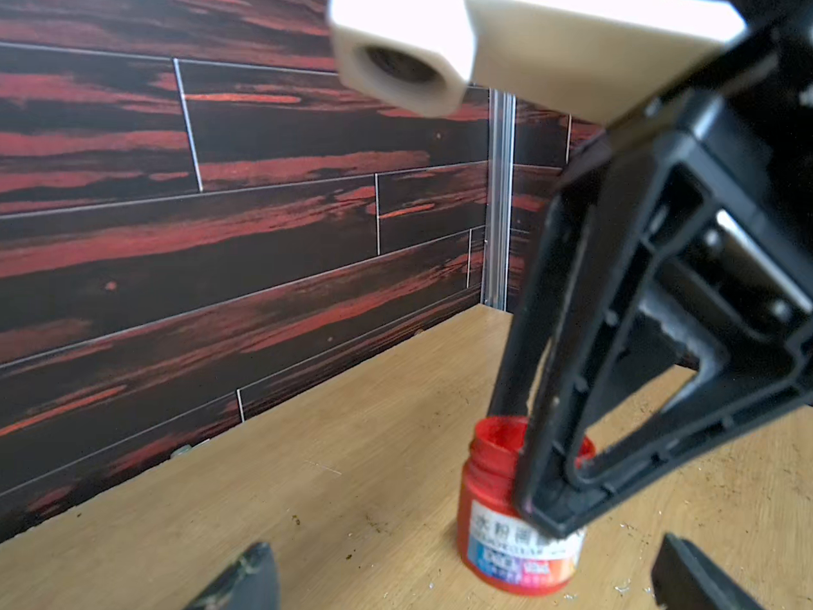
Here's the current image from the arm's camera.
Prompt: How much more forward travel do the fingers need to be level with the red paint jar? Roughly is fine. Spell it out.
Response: Nine millimetres.

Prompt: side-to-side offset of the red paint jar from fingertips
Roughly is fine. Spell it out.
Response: Seven millimetres to the right.

